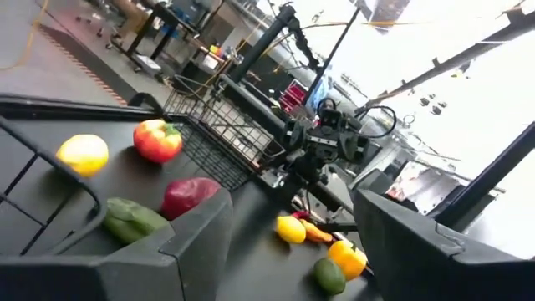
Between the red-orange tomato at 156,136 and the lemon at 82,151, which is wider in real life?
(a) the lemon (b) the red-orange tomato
(b) the red-orange tomato
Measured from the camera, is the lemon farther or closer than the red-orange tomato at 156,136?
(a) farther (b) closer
(b) closer
